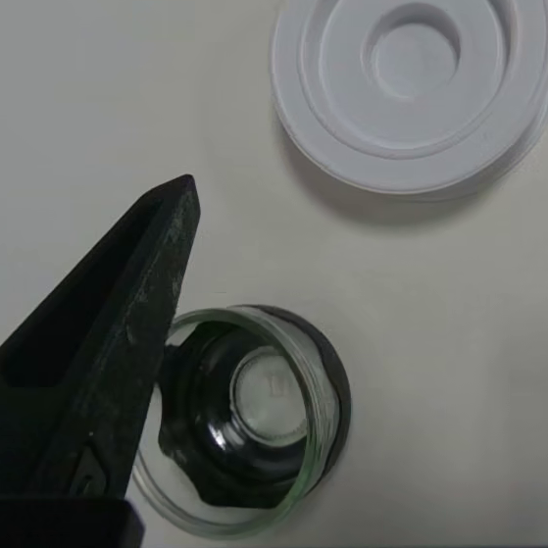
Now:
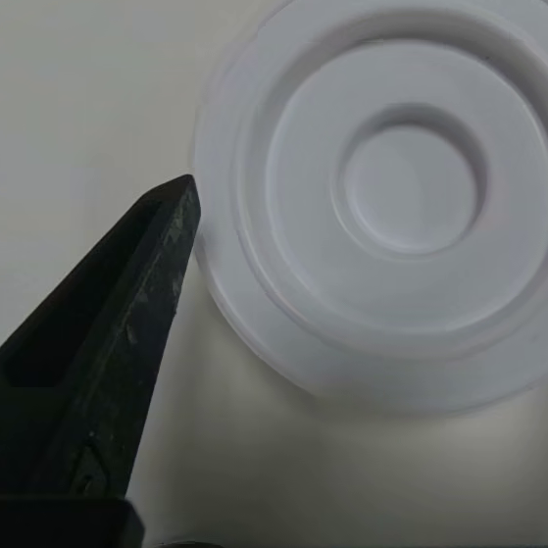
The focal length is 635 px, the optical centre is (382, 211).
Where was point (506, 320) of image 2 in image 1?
[467, 133]
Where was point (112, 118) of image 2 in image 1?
[221, 36]
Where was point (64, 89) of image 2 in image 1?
[190, 19]
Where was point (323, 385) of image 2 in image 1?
[351, 178]
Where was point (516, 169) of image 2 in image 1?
[478, 41]
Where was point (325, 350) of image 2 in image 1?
[353, 156]
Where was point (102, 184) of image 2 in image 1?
[213, 81]
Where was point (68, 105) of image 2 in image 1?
[192, 29]
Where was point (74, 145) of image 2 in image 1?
[195, 55]
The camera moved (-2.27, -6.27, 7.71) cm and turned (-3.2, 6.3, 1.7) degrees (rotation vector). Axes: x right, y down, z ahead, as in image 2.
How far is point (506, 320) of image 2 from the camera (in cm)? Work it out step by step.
Same point in image 1: (467, 133)
Lens distortion: small
With the camera's turn undone = (467, 133) rotated by (3.2, -6.3, -1.7) degrees = (394, 96)
Shift in y = 96 - 320 = -224 px
Pixels from centre = 96 - 211 = -115 px
Depth = (focal length * move down - pixels from centre * move ahead) / shift = (635 * (-6.27) - (-115) * 7.71) / (-224) = (-3981.45 - (-886.65)) / (-224) = -3094.8 / (-224) = 13.8 cm
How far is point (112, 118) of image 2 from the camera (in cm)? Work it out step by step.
Same point in image 1: (221, 36)
Lens distortion: small
With the camera's turn undone = (221, 36) rotated by (3.2, -6.3, -1.7) degrees = (135, -4)
Shift in y = -4 - 118 = -122 px
Pixels from centre = -4 - 211 = -215 px
Depth = (focal length * move down - pixels from centre * move ahead) / shift = (635 * (-6.27) - (-215) * 7.71) / (-122) = (-3981.45 - (-1657.65)) / (-122) = -2323.8 / (-122) = 19.0 cm
